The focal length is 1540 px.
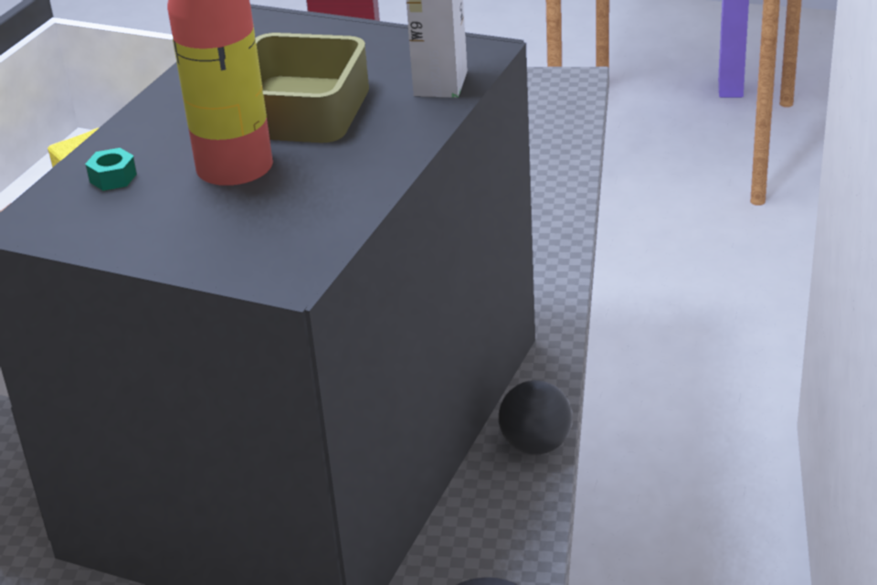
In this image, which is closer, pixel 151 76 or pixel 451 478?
pixel 451 478

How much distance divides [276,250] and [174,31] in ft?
0.581

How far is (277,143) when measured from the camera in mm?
1226

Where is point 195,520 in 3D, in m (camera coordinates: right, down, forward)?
(-0.191, 0.179, 1.212)

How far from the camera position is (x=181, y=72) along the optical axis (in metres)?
1.136

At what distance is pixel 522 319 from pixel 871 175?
1.319 feet

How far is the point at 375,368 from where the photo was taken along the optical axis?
45.71 inches

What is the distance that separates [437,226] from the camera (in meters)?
1.226

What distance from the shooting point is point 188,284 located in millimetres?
1069

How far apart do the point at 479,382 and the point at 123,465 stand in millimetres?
343

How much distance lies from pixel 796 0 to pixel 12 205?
2.127m

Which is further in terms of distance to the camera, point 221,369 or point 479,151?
point 479,151

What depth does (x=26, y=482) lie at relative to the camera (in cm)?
140.4

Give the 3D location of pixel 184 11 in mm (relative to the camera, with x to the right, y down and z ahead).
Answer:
(-181, -200, 1099)

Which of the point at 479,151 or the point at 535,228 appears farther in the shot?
the point at 535,228

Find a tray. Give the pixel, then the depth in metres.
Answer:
[311,74], 1.305 metres

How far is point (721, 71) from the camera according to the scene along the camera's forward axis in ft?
10.239

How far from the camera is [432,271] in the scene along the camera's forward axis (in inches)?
48.63
